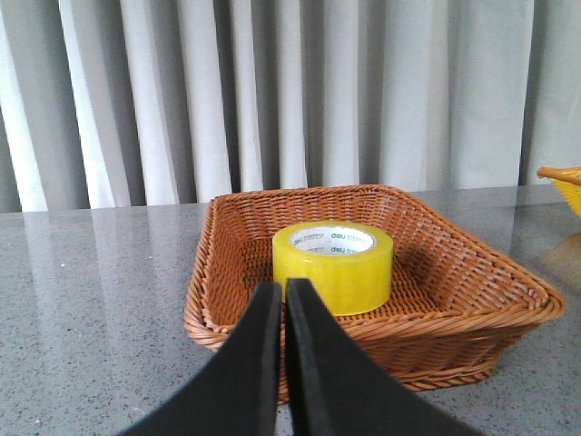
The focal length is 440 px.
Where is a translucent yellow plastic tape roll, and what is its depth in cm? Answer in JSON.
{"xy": [346, 258], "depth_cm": 36.6}
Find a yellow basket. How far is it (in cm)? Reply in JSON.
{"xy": [566, 179], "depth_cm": 57.1}
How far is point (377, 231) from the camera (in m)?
0.43
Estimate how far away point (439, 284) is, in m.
0.40
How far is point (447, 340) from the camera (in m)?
0.27
